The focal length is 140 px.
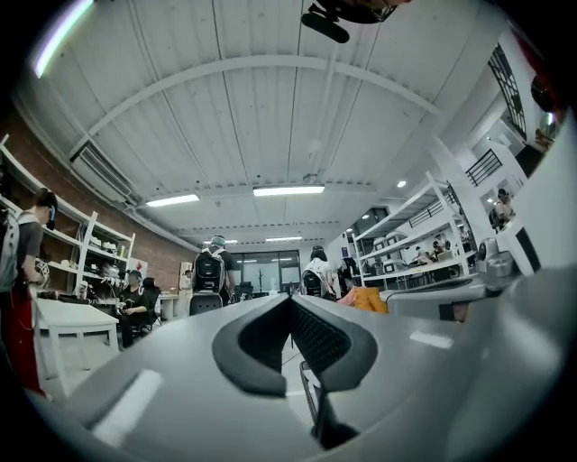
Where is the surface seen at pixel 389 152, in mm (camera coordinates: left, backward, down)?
(-1822, -1905, -1327)

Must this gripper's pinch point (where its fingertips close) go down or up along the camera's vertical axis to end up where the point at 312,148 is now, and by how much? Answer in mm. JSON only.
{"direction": "up", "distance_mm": 1061}

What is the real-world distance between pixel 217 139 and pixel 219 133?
91 millimetres

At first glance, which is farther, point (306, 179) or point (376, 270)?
point (376, 270)

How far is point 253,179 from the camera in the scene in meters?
2.40

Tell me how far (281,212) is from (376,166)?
8.172ft

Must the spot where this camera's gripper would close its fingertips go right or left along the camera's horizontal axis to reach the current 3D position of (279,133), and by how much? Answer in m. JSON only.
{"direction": "left", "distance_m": 0.114}

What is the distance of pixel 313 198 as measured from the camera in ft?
10.37

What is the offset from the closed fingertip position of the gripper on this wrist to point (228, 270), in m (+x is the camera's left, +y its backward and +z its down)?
(0.652, -1.287, 0.423)

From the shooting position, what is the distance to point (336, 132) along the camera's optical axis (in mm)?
1619

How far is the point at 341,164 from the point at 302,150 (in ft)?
2.59

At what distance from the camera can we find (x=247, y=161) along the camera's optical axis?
6.627 ft

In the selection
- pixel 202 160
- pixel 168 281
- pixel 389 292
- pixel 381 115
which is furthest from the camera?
pixel 168 281

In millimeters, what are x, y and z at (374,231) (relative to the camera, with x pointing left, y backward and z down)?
(-1706, -2373, 83)

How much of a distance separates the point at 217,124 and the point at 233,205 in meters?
1.95

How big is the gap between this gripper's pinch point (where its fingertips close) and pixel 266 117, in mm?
1922

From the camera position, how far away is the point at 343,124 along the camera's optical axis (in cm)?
151.0

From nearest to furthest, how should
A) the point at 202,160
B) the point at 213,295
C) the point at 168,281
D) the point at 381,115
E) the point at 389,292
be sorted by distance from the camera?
1. the point at 213,295
2. the point at 381,115
3. the point at 202,160
4. the point at 389,292
5. the point at 168,281

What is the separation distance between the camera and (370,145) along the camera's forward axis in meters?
1.80

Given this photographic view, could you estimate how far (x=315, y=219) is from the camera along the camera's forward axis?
4.25 metres

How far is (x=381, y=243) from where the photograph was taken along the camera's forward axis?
2.22m

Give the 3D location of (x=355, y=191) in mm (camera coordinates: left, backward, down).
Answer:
(-1463, -2659, -756)

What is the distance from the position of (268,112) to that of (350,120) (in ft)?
3.53

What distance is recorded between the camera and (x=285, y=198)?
119.93 inches

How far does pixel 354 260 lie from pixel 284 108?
20.525 ft

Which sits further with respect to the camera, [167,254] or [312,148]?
[167,254]
